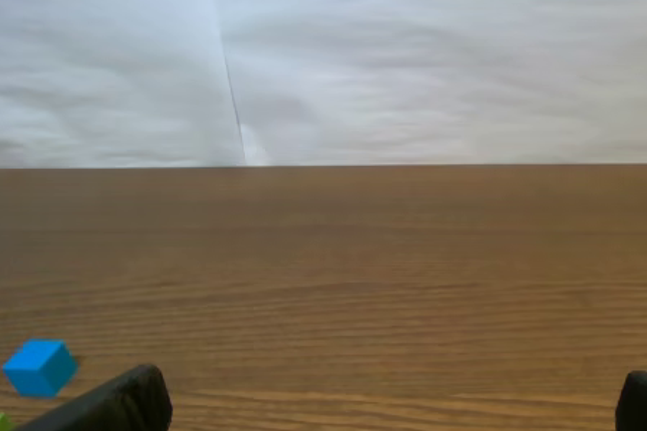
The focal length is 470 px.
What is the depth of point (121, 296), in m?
0.412
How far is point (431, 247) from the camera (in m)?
0.463
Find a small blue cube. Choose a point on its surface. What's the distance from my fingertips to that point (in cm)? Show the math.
Where the fingertips would meet: pixel (391, 393), depth ≈ 9.9 cm
Small blue cube: pixel (41, 366), depth ≈ 30.9 cm
Ahead = object depth − fingertip depth = 30.9 − 9.9 = 21.0 cm
Right of the fingertips ≈ -23.1 cm
Down from the fingertips ≈ 4.8 cm
Distance = √(ahead² + right² + down²) = √(21.0² + (-23.1)² + 4.8²) = 31.6 cm
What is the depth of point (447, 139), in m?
0.615
